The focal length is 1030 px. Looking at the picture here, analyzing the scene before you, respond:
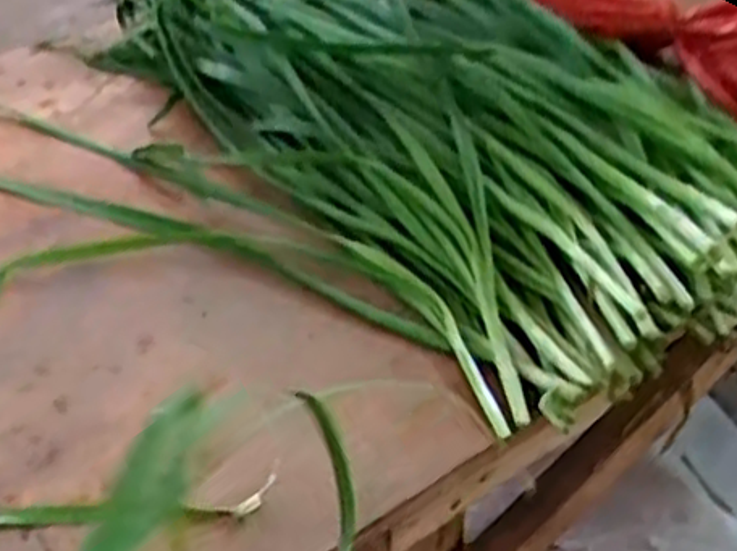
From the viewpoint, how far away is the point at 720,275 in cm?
41.7

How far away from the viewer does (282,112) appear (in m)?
0.577

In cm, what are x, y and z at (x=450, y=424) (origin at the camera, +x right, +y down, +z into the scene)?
(3.5, 6.4, 44.0)

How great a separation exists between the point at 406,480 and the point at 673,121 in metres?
0.207

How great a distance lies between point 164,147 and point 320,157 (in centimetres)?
9.5

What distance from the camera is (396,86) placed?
535mm

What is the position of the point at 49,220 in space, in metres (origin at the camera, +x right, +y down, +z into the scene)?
(-0.164, -0.028, 0.541)

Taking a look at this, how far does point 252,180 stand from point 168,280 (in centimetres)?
8.2

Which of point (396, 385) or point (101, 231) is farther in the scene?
point (101, 231)

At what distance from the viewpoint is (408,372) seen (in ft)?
1.516

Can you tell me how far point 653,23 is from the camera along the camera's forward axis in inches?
24.29

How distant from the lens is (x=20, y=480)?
0.423 metres

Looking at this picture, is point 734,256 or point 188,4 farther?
point 188,4

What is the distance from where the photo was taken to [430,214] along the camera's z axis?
0.491 meters

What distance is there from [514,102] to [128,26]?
11.59 inches

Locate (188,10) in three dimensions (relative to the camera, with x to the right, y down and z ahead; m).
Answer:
(-0.110, -0.162, 0.641)

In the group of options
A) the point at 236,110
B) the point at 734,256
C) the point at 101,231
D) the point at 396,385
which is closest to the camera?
the point at 734,256

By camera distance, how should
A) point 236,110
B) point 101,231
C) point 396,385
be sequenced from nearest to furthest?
1. point 396,385
2. point 101,231
3. point 236,110

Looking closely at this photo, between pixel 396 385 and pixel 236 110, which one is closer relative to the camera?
pixel 396 385

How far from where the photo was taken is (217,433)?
440mm

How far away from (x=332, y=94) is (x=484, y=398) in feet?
0.643

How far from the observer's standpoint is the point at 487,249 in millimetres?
464

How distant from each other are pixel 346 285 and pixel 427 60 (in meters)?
0.129
